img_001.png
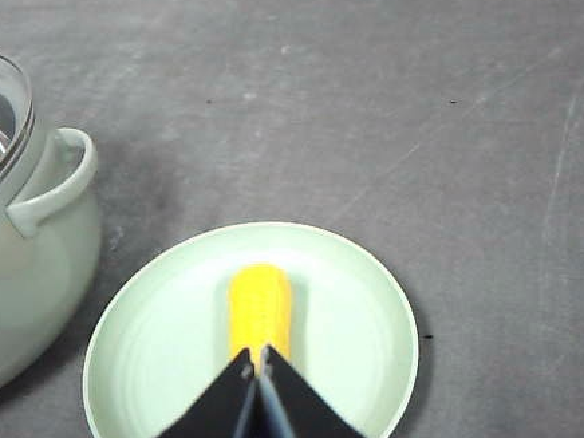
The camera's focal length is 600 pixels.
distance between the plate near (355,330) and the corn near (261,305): 6.5 cm
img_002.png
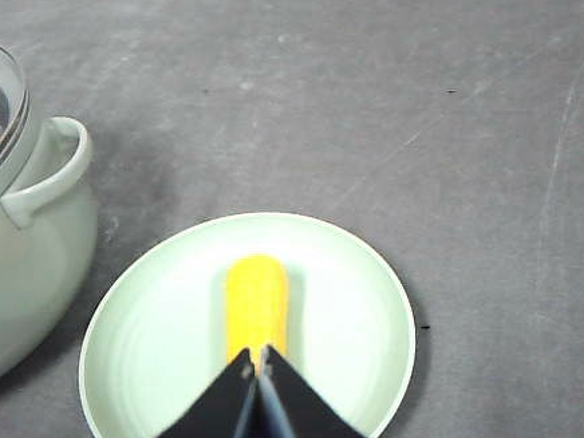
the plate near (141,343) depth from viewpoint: 38.4 cm
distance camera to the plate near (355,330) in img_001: 37.9 cm
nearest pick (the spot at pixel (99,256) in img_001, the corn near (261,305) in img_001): the corn near (261,305) in img_001
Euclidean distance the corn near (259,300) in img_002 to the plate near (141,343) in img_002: 9.0 cm
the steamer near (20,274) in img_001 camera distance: 33.8 cm
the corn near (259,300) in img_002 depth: 35.3 cm
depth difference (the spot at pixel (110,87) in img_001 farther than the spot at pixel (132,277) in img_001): 22.9 cm
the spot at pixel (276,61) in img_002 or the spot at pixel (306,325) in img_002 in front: the spot at pixel (306,325) in img_002
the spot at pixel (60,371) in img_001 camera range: 38.9 cm
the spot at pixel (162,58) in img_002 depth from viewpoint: 64.0 cm
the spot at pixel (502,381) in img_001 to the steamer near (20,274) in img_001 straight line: 28.3 cm
